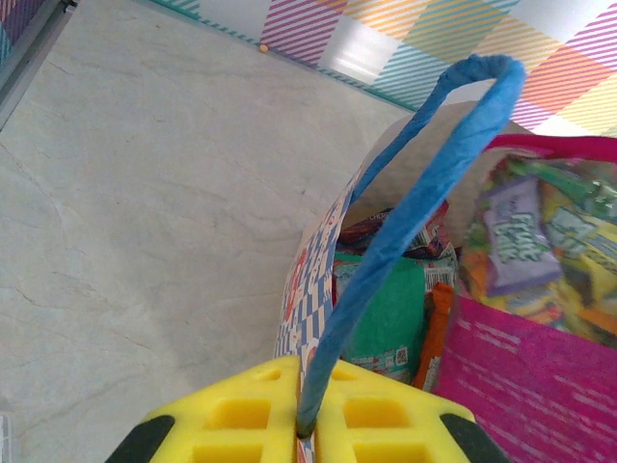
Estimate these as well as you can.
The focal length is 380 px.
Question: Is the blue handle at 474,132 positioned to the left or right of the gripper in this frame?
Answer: right

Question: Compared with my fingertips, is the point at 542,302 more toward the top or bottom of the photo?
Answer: top

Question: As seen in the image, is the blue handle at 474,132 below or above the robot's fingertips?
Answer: above

